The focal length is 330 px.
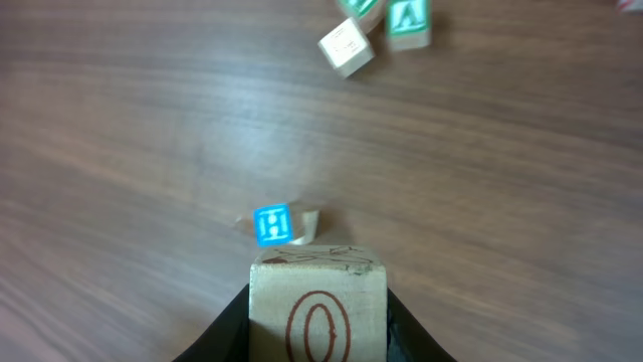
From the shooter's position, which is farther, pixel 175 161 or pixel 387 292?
pixel 175 161

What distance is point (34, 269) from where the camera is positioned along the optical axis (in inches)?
17.22

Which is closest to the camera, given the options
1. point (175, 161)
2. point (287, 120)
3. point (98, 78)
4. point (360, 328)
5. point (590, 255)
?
point (360, 328)

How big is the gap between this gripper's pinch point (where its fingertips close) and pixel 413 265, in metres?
0.204

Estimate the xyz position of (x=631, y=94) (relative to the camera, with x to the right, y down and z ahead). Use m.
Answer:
(0.222, -0.061, 0.230)

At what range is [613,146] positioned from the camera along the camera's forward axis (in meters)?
0.233

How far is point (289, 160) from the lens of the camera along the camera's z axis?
316 mm

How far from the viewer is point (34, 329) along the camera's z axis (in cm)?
43.7

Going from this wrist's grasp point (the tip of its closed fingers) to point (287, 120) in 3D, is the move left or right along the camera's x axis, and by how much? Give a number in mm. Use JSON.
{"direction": "left", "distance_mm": 30}

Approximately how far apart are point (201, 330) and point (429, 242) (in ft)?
0.842

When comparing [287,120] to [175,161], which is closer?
[287,120]

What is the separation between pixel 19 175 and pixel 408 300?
53.3cm

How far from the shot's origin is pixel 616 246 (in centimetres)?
23.2

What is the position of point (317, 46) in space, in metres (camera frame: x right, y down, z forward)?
(-0.001, -0.126, 0.307)

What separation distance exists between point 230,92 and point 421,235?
0.235 meters

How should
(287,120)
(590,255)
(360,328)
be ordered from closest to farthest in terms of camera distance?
1. (360,328)
2. (590,255)
3. (287,120)

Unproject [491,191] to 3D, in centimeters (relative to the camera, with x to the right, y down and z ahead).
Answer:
(13.8, 0.9, 25.9)

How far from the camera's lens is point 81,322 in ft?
1.340

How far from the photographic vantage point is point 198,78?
352mm

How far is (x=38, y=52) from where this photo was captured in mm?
438

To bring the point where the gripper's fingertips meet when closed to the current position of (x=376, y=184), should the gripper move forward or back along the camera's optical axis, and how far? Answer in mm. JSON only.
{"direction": "forward", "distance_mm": 194}

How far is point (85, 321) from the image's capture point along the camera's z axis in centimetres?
40.6

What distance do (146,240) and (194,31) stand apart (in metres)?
0.242

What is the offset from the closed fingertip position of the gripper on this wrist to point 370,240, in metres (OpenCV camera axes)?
(0.046, 0.019, 0.195)

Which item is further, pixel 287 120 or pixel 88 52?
pixel 88 52

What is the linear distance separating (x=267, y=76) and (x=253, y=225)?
15.0cm

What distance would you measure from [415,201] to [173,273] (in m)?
0.272
